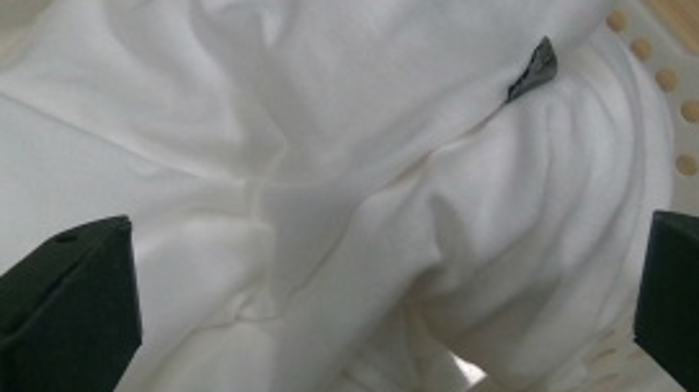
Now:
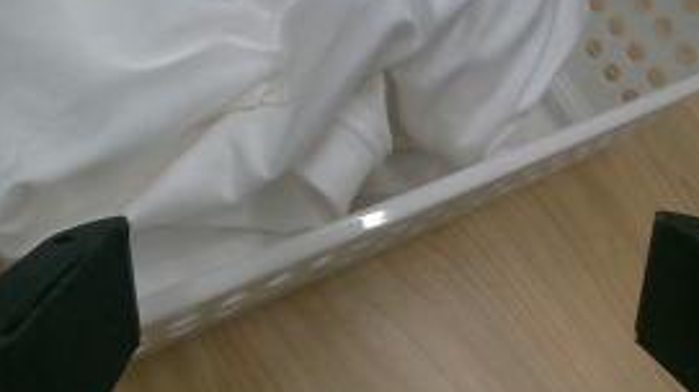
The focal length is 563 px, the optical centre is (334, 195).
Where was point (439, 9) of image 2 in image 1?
[482, 245]
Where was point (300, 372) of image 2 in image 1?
out of view
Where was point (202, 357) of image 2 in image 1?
out of view
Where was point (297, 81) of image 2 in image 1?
[283, 296]
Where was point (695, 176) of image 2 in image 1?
out of view
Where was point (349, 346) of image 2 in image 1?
out of view
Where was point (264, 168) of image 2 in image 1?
out of view
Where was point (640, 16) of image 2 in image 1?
out of view
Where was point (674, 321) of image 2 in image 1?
on the gripper
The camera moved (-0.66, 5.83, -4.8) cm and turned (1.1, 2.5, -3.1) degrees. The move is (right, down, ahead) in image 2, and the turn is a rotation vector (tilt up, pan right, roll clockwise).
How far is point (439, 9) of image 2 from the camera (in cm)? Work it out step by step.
Match in image 1: (482, 245)
Lens distortion: small
With the camera's turn undone = (482, 245) rotated by (-1.1, -2.5, 3.1) degrees = (453, 263)
Parallax in y = 263 - 9 = 254 px
Pixels from centre = 263 - 195 = 68 px
Depth = (focal length · move down - pixels from centre · move ahead) / parallax = (563 · 5.83 - 68 · (-4.8)) / 254 = (3282.29 - (-326.4)) / 254 = 3608.69 / 254 = 14.2 cm
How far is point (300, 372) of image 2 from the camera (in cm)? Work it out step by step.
Match in image 1: out of view, so can't triangulate
Depth by eye ≈ 19.6 cm
